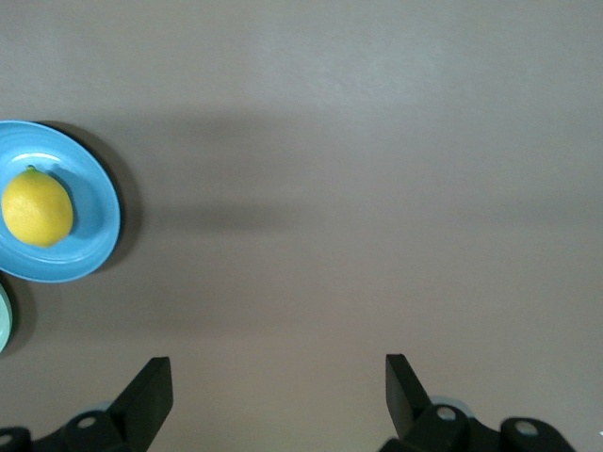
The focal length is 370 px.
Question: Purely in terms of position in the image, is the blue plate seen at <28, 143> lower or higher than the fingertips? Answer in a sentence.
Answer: The blue plate seen at <28, 143> is higher in the image.

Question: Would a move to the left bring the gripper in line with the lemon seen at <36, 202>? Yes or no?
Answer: yes

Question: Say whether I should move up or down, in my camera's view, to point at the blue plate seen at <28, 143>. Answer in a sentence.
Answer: Nudge it up.

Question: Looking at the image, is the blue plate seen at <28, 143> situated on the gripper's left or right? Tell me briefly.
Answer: Going by the photo, left.

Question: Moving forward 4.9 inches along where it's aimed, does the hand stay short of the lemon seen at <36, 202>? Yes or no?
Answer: yes

